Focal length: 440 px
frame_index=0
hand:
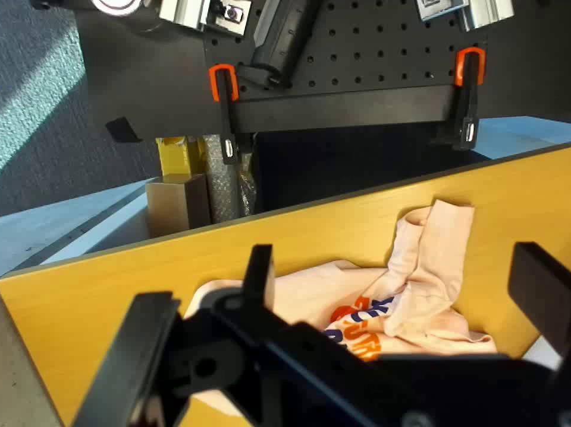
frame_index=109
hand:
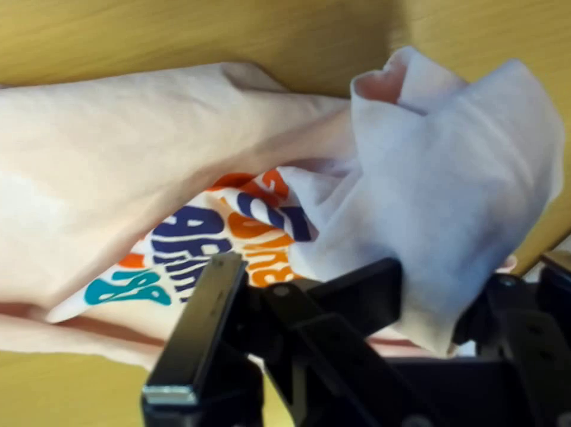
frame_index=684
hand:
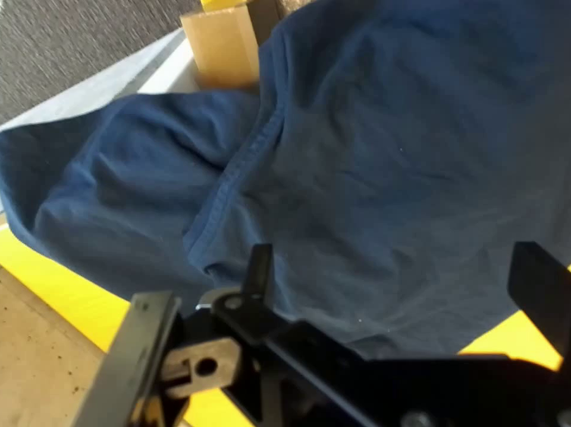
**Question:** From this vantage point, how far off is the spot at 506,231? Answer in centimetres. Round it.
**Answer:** 24

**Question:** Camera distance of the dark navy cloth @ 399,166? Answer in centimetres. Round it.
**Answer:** 23

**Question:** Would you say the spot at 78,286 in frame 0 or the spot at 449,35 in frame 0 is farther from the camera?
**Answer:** spot at 78,286 in frame 0

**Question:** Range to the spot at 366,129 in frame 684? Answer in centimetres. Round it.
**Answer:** 23

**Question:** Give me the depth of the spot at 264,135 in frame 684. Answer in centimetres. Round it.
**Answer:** 24

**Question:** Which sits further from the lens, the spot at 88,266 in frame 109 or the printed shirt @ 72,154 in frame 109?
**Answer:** spot at 88,266 in frame 109

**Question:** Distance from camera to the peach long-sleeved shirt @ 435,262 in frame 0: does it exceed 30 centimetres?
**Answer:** Yep

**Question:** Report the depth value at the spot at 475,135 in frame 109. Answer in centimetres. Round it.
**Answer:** 13

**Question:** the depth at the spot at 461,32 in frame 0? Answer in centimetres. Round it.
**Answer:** 48

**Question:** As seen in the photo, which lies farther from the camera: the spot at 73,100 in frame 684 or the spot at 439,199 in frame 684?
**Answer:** spot at 73,100 in frame 684

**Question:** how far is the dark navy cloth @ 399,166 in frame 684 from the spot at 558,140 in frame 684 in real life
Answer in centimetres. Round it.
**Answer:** 8

